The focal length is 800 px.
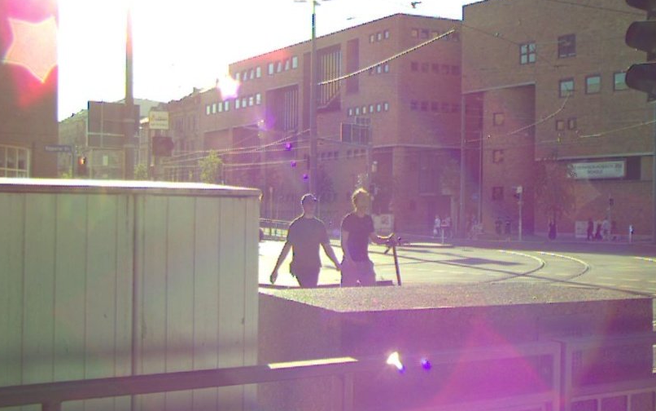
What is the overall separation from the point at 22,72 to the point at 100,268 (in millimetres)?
8188

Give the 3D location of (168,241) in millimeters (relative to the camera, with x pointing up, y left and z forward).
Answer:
(-83, 381, 1905)

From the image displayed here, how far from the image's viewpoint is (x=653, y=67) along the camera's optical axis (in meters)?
5.15

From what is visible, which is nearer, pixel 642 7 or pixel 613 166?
pixel 642 7

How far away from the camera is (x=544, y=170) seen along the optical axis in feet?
205

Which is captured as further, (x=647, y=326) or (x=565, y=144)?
(x=565, y=144)

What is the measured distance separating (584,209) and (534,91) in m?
11.1

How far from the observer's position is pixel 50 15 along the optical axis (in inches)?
1083

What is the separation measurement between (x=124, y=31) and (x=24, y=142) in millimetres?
6150

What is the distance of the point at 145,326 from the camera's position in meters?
10.6

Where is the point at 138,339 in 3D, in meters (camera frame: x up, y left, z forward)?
(-1.53, 2.25, 9.50)

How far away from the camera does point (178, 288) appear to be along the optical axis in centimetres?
878

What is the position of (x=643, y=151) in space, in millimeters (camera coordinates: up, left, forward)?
(4108, -24834, 63354)

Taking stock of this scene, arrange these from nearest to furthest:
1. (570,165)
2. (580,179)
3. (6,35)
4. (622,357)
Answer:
1. (622,357)
2. (6,35)
3. (570,165)
4. (580,179)

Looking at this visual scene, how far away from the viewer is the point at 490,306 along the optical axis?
13052 mm

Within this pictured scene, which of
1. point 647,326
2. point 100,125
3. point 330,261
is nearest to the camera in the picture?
point 330,261

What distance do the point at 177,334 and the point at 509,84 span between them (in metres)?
68.5

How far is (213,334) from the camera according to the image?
8747mm

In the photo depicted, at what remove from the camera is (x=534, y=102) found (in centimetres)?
7085

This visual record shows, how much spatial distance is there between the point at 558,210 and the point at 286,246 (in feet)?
184

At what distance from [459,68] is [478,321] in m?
68.6

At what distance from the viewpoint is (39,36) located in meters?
27.3

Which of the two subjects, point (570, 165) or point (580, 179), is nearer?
point (570, 165)
